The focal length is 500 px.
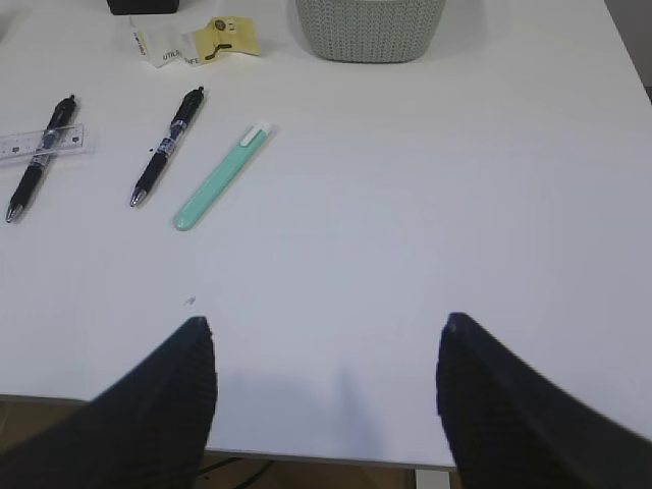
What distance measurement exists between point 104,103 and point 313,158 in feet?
0.703

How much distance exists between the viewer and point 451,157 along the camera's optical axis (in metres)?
0.433

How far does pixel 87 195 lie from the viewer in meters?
0.418

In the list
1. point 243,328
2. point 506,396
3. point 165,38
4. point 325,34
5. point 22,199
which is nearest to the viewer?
point 506,396

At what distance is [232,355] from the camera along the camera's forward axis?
33.6 centimetres

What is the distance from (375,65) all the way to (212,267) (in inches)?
10.65

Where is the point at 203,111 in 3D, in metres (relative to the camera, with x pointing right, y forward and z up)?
(-0.117, 0.473, 0.108)

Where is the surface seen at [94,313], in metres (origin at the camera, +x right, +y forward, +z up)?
(-0.165, 0.356, -0.062)

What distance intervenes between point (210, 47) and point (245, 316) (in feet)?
0.968

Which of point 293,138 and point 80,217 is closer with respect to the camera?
point 80,217

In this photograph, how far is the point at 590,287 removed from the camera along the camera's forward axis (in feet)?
1.176

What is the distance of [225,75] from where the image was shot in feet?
1.650

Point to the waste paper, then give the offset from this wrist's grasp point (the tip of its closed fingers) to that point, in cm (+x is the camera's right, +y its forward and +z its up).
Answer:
(194, 40), offset (-13.0, 37.5, 20.8)

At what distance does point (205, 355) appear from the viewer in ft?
0.358

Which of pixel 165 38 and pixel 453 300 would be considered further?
pixel 165 38

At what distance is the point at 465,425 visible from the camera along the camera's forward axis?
0.331ft

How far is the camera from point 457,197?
0.408 m

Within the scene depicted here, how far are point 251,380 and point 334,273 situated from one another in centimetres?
9.6
